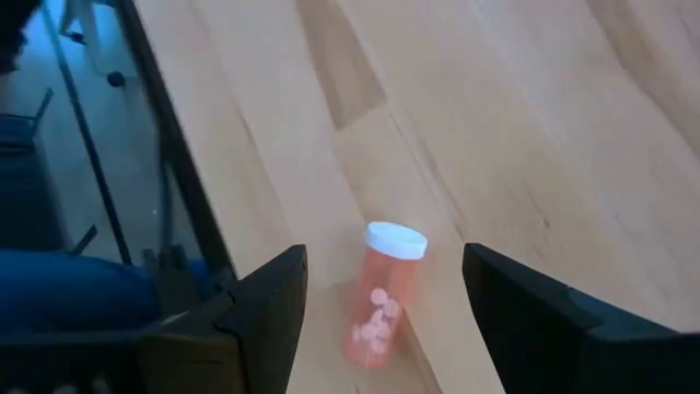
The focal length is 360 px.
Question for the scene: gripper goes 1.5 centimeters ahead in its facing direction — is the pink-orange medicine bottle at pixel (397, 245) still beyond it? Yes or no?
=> Yes
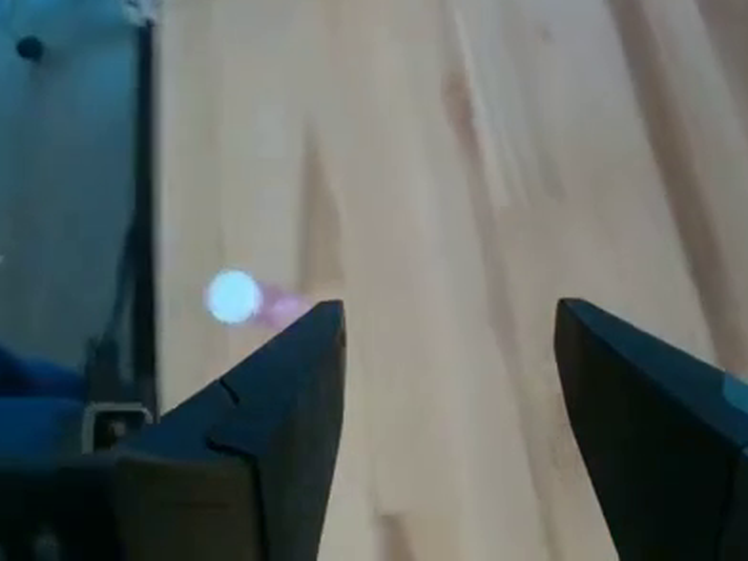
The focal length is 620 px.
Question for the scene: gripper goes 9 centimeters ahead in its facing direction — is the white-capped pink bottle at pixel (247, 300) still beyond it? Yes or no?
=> Yes
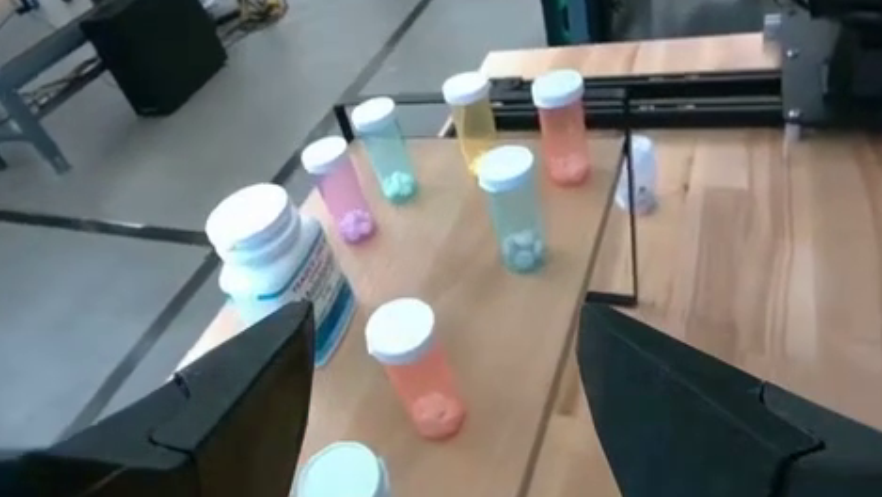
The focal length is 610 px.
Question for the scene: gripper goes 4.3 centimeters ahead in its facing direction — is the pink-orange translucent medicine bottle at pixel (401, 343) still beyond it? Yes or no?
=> Yes
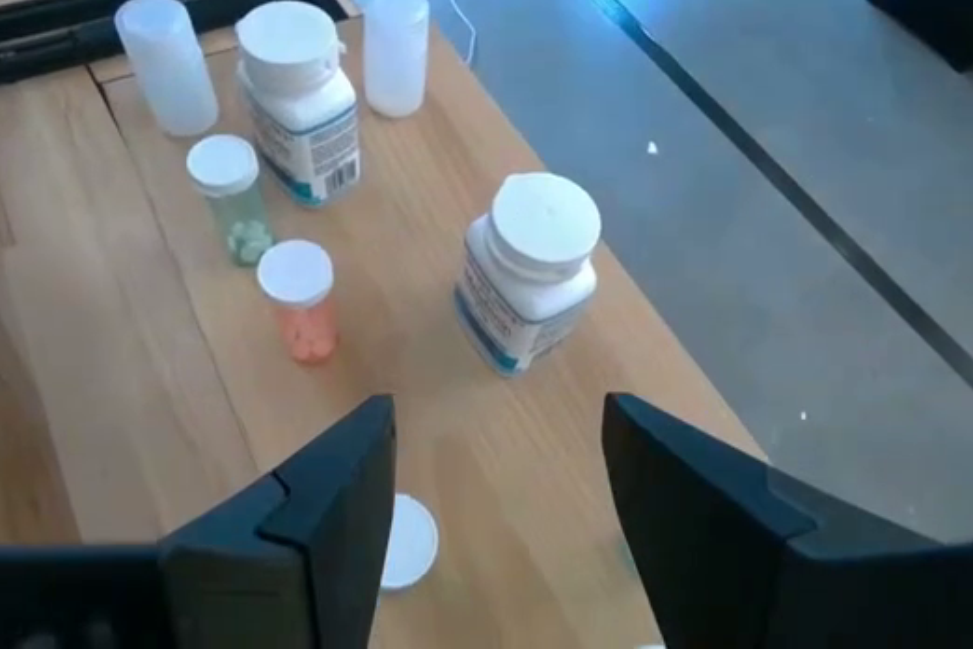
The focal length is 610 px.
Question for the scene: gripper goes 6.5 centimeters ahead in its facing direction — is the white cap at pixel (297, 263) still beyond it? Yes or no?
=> Yes
